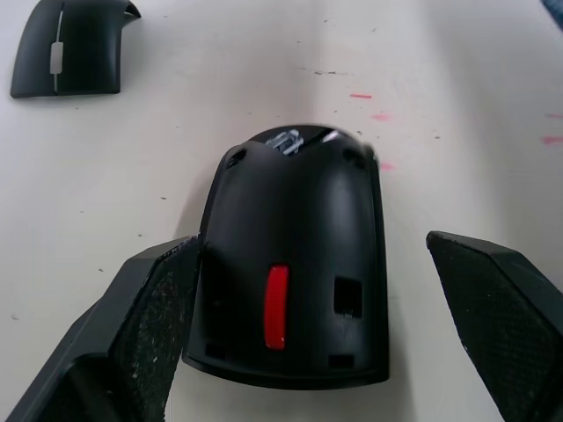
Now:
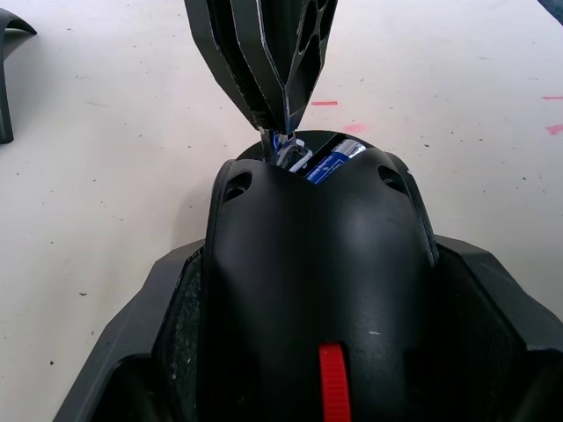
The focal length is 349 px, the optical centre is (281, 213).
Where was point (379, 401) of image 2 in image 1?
moved
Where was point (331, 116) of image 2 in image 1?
[364, 106]
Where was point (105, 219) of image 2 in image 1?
[183, 154]
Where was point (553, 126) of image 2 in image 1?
[549, 137]
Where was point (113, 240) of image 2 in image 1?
[188, 168]
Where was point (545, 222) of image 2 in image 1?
[520, 204]
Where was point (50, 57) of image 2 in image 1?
[150, 36]
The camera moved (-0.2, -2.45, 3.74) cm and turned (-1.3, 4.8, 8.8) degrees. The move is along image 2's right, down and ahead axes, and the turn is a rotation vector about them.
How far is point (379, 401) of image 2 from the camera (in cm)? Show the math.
Match in image 1: it moved, so can't triangulate
Depth by eye ≈ 6.5 cm
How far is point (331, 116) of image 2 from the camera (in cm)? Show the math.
Match in image 1: (364, 106)
Lens distortion: small
Corrected for the turn = (364, 106) rotated by (1.3, -4.8, -8.8) degrees = (317, 90)
Parallax in y = 90 − 116 = -26 px
Pixels from centre = 90 − 213 = -123 px
Depth = (focal length × move down − pixels from centre × move ahead) ÷ parallax = (349 × (-2.45) − (-123) × 3.74) ÷ (-26) = (-855.05 − (-460.02)) ÷ (-26) = -395.03 ÷ (-26) = 15.2 cm
